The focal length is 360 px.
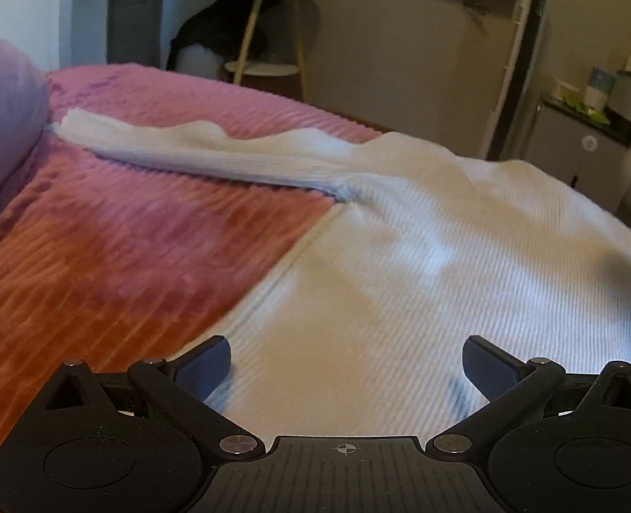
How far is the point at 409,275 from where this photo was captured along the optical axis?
0.721 feet

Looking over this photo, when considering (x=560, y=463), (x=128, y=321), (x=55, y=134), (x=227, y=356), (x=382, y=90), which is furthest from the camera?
(x=382, y=90)

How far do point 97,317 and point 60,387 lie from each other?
0.357 ft

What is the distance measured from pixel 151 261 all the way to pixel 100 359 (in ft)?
0.235

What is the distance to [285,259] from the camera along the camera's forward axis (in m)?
0.212

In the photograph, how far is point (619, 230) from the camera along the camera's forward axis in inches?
11.65

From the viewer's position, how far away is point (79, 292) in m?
0.180

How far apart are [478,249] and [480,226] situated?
0.033 metres

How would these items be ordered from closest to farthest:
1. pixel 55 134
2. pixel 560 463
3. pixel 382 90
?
pixel 560 463, pixel 55 134, pixel 382 90

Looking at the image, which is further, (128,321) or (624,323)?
(624,323)

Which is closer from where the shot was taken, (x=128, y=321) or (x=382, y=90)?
(x=128, y=321)

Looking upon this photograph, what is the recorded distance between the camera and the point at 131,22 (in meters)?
2.133

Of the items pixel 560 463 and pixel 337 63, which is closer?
pixel 560 463

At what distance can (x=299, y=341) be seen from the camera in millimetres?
172

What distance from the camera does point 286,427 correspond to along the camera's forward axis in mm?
138

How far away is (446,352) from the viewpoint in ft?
0.578

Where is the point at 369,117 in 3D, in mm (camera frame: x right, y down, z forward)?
(269, -709, 1761)

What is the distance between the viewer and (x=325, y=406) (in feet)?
0.482

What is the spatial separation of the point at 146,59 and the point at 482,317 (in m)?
2.909

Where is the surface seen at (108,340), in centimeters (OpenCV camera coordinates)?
(-10.7, 4.3, 16.2)

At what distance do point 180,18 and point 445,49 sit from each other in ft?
5.743

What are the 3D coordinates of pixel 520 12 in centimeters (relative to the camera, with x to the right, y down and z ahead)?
(71.1, -87.4, 92.8)

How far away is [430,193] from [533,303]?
0.130 metres
